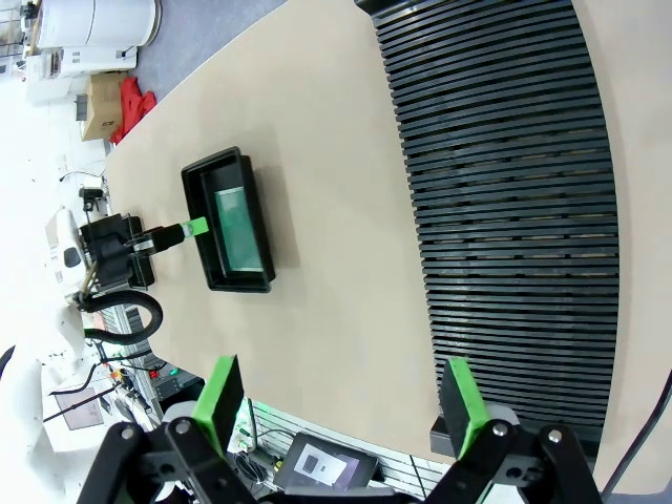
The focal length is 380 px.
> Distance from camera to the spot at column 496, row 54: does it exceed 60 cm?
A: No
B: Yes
A
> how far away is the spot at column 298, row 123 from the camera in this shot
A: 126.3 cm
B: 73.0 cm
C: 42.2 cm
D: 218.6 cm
C
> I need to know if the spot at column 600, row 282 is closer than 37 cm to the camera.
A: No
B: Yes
B
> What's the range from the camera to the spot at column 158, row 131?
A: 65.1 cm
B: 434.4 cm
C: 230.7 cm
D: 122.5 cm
A
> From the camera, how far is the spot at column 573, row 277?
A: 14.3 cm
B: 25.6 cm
B
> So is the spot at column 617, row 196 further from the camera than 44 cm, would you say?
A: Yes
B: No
B
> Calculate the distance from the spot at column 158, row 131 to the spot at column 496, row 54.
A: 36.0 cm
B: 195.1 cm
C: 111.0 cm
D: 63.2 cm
D
